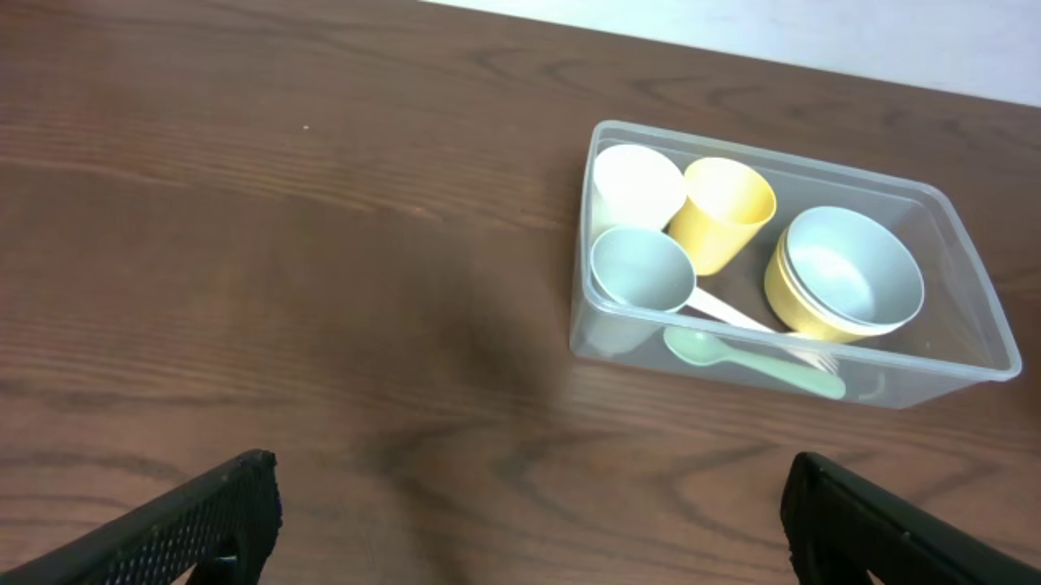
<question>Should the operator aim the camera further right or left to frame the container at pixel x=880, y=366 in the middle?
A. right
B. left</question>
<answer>A</answer>
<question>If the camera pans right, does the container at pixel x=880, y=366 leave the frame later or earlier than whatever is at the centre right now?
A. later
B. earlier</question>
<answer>A</answer>
